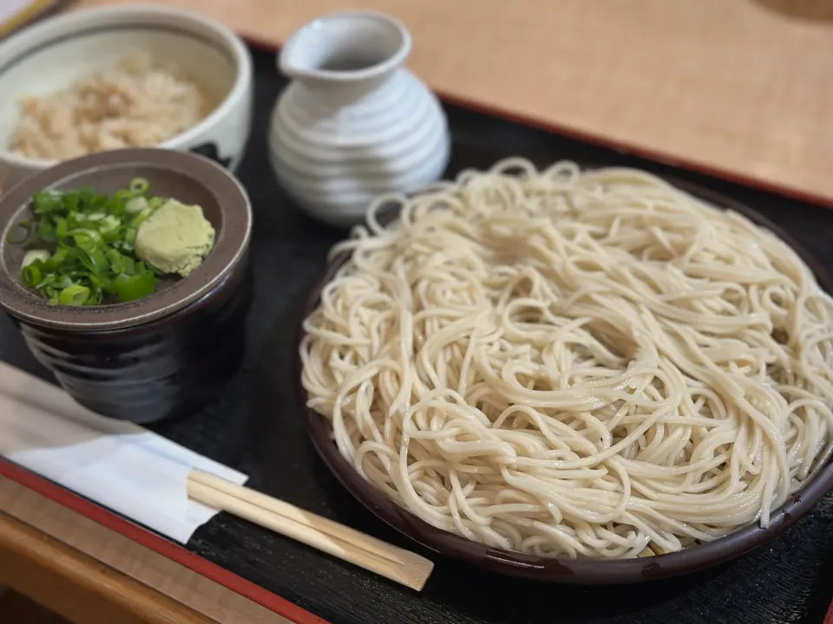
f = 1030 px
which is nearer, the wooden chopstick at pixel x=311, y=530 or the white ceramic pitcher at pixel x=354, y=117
wooden chopstick

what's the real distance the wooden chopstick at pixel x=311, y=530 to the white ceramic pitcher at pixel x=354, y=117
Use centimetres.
17.0

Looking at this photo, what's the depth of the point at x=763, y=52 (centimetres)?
51.8

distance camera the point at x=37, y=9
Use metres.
0.538

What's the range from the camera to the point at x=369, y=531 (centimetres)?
36.2

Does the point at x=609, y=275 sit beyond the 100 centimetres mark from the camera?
no

